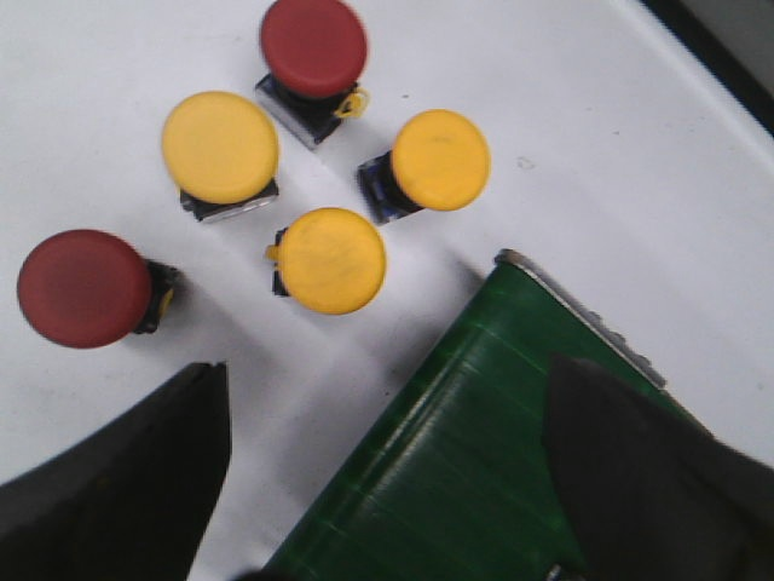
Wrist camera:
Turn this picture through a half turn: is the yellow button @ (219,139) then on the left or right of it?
Right
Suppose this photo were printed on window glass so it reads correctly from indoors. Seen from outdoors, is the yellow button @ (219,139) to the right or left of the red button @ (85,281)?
Left
